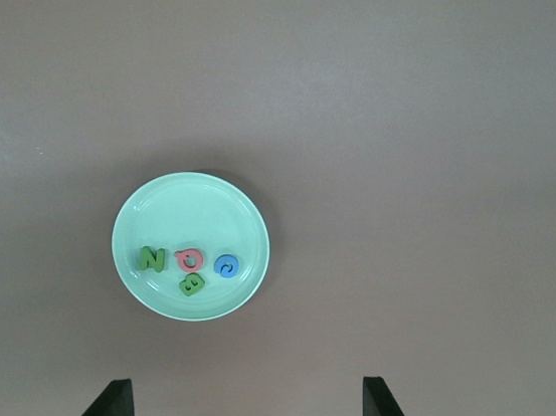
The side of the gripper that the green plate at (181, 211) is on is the left.
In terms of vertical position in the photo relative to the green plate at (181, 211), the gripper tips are further down.
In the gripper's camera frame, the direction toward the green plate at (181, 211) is up.
